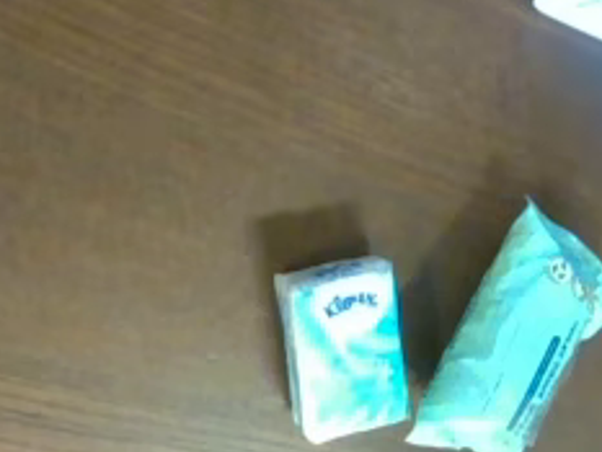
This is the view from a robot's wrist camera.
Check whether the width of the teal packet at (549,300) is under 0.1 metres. Yes.
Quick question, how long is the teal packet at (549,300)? About 0.120 metres.
